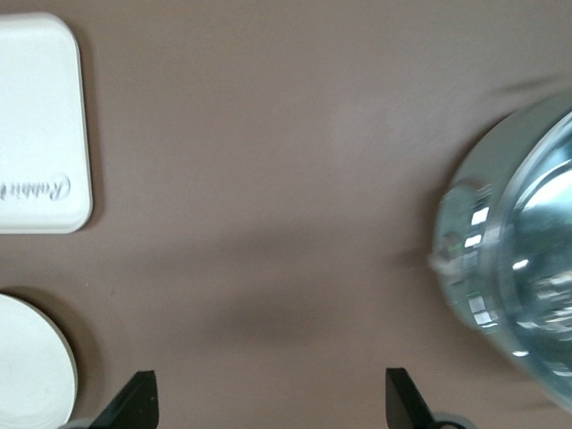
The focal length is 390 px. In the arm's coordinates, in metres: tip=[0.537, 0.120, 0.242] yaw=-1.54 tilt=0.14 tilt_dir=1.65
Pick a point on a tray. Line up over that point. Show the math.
Tray: at (24, 123)
Spot straight below the gripper: (317, 264)
Offset right in the picture ≈ -0.315 m
Offset up in the picture ≈ 0.153 m
Picture right, in the arm's axes = (cos(yaw), sin(yaw)) = (cos(-1.54), sin(-1.54)) = (0.031, -1.000)
Picture up, in the arm's axes = (-sin(yaw), cos(yaw)) = (1.000, 0.031)
Move = offset right × picture right + offset up × picture up = -0.315 × (0.031, -1.000) + 0.153 × (1.000, 0.031) = (0.143, 0.320) m
Target = tip + move = (0.537, 0.120) + (0.143, 0.320) = (0.680, 0.440) m
Distance to move = √(0.143² + 0.320²) = 0.350 m
Lined up already (within 0.02 m)? 0.350 ≥ 0.02, so no
